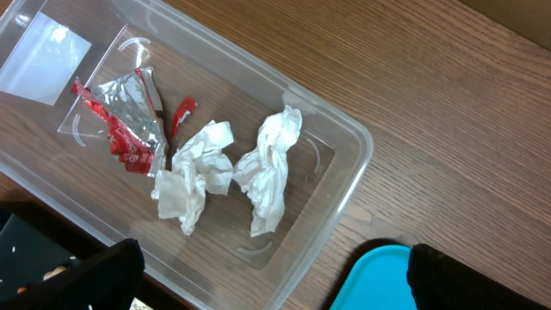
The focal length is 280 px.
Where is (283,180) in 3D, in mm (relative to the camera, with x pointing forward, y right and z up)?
(280, 7, -24)

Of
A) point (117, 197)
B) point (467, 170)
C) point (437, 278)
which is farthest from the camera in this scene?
point (117, 197)

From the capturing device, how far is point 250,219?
312 mm

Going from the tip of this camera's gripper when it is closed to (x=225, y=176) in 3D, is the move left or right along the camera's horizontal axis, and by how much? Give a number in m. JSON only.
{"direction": "left", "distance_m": 0.053}

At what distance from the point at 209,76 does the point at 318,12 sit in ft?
0.48

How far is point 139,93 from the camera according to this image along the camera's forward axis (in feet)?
1.01

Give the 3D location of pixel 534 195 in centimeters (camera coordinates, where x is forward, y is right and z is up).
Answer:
(29.6, 27.5, -4.3)

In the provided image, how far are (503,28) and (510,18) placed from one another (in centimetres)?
1.2

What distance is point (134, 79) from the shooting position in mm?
311

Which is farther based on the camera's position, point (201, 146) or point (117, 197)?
point (117, 197)

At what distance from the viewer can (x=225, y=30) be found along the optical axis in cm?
32.5

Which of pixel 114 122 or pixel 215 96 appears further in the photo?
pixel 215 96

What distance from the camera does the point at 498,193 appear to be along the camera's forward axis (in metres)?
0.30

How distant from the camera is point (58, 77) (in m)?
0.31

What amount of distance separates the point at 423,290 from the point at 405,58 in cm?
28.7

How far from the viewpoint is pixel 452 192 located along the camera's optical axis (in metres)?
0.30

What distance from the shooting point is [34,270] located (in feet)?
1.03

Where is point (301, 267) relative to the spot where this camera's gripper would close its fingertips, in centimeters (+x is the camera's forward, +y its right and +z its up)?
(11.5, 2.0, -5.0)

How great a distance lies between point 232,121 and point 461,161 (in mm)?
255

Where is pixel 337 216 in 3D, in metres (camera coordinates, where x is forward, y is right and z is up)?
(0.210, 0.045, -0.046)

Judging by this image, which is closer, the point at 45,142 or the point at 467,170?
the point at 467,170

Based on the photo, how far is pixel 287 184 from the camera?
311 mm

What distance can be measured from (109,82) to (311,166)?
25.5 cm

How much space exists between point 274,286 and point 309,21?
30.0 centimetres

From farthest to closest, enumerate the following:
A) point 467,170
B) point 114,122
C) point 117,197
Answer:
1. point 117,197
2. point 467,170
3. point 114,122

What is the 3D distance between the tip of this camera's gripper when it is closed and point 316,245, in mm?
124

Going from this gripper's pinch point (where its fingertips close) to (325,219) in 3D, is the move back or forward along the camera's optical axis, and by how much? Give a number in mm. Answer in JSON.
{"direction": "forward", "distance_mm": 120}
